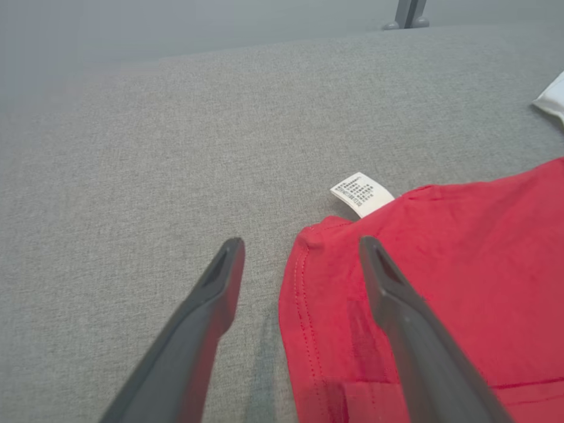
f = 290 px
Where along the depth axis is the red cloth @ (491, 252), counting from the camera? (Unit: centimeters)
about 16.4 cm
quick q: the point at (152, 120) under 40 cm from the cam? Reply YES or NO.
YES
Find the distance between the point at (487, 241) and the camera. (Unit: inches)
about 6.5 in
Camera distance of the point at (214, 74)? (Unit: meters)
about 0.310 m
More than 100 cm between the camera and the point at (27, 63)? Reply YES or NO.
NO
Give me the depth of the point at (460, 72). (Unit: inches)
about 10.6 in
